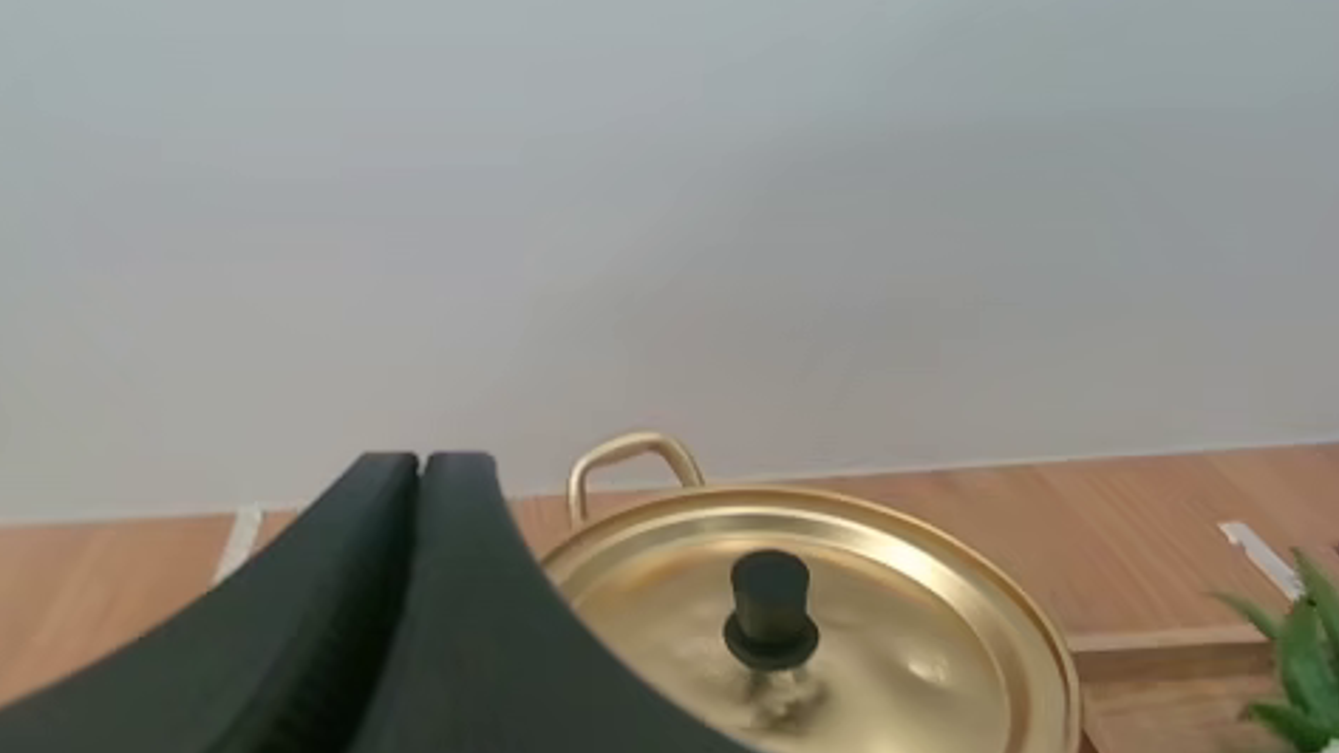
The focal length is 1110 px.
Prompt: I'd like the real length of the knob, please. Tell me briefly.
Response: 3.4 centimetres end to end.

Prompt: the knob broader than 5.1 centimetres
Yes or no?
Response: No.

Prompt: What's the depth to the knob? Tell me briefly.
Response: 31.2 centimetres, roughly.

